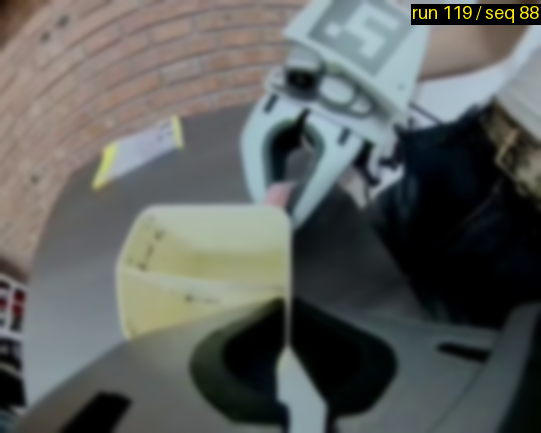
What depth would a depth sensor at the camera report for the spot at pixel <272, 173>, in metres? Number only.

0.133

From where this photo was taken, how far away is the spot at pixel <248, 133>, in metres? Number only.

0.128

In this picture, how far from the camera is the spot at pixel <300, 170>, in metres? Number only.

0.290

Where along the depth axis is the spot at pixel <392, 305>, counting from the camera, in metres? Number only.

0.153

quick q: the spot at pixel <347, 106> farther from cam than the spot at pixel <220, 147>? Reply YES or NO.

NO

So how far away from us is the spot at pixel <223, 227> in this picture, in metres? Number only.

0.140

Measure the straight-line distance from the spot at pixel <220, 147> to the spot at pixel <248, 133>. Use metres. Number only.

0.262

